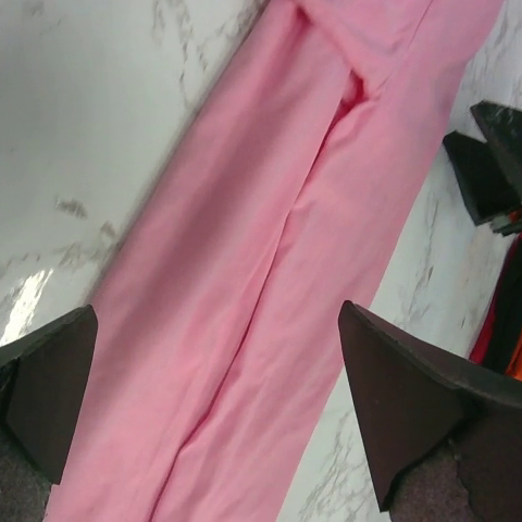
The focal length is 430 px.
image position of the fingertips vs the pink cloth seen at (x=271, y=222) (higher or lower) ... Lower.
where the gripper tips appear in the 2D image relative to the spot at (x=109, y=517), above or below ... Above.
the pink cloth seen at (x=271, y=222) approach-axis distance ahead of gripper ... 0.104 meters.
